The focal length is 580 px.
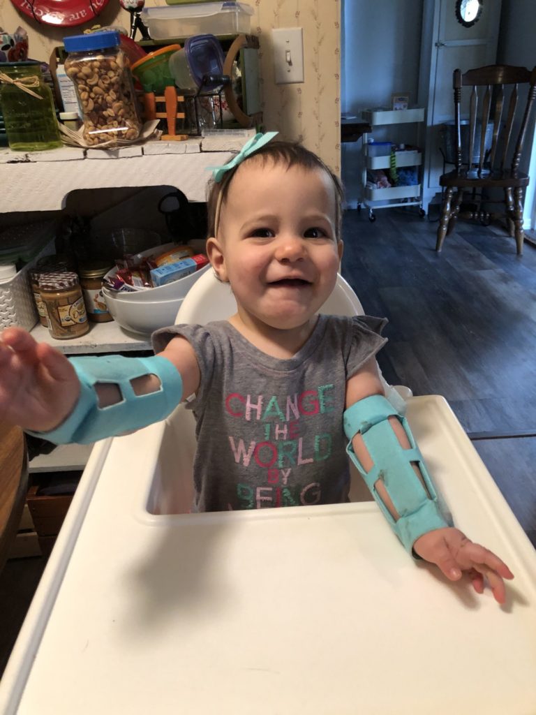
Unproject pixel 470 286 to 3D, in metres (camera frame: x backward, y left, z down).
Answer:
(-2.98, -1.03, -0.36)

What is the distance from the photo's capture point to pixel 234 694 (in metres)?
0.44

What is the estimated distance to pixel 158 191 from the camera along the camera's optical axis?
1588 mm

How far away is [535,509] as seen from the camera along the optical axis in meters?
1.53

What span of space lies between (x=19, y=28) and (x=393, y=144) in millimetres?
3499

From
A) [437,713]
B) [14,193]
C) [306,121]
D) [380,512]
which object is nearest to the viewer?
[437,713]

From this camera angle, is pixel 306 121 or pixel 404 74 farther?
pixel 404 74

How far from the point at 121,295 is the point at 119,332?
134 millimetres

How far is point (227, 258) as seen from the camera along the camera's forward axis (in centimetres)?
71

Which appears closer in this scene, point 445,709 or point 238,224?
point 445,709

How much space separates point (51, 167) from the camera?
1.15 metres

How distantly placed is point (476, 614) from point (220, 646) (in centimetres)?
22

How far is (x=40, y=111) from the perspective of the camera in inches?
45.9

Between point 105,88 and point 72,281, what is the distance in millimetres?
413

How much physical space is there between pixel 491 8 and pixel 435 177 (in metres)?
1.13

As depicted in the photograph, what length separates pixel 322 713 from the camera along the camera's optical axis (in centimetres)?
42

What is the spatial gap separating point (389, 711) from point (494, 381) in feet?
6.10

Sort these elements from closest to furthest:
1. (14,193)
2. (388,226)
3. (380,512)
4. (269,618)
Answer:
1. (269,618)
2. (380,512)
3. (14,193)
4. (388,226)

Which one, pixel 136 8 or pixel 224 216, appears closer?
pixel 224 216

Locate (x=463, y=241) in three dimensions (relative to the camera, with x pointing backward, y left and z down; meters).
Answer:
(-3.68, -1.23, -0.73)

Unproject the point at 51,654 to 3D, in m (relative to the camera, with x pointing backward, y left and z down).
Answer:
(-0.47, 0.18, 0.24)

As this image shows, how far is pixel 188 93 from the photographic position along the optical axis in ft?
4.00

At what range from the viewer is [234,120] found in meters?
1.28
